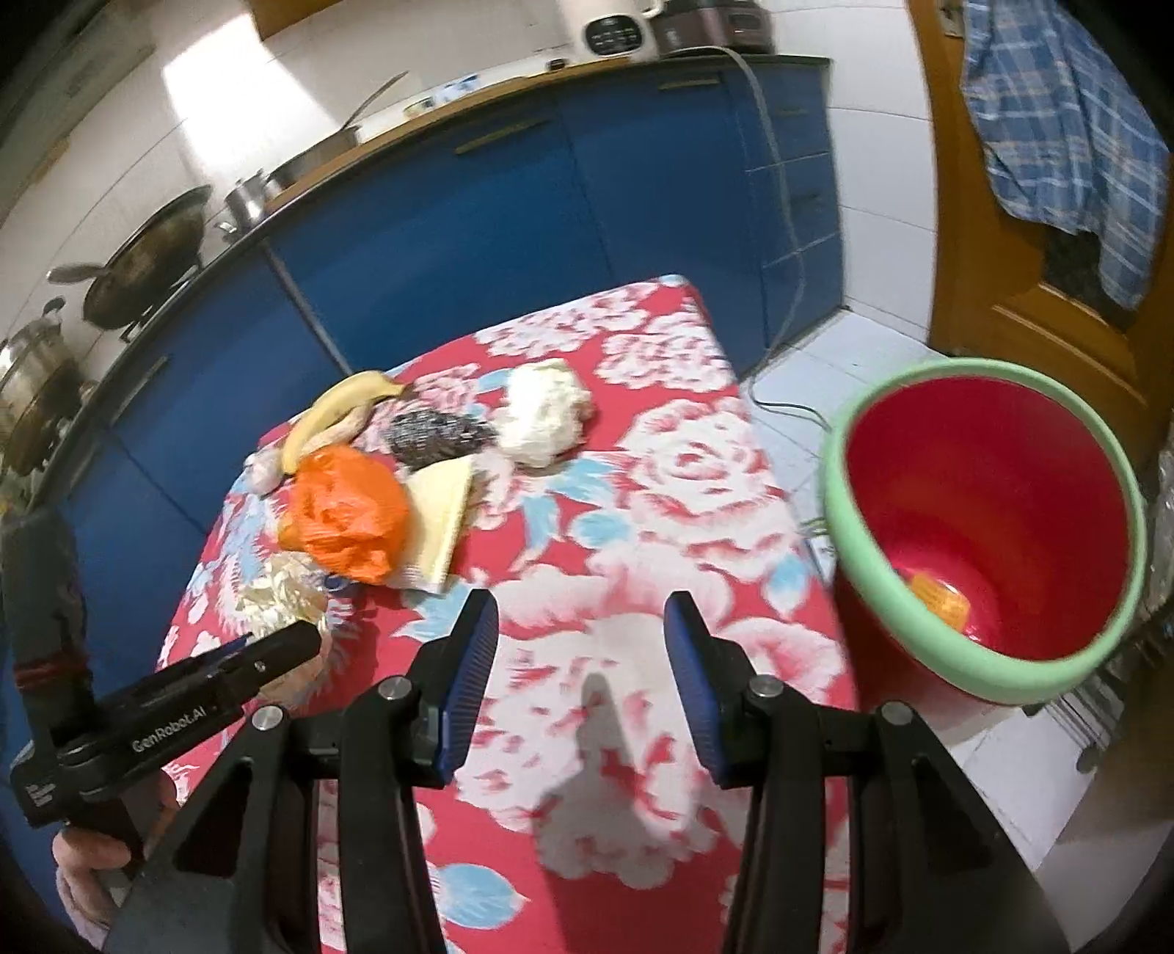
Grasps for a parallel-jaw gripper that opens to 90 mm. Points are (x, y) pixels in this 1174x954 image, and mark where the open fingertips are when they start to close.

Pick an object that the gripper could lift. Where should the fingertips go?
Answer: [[498, 473], [586, 382]]

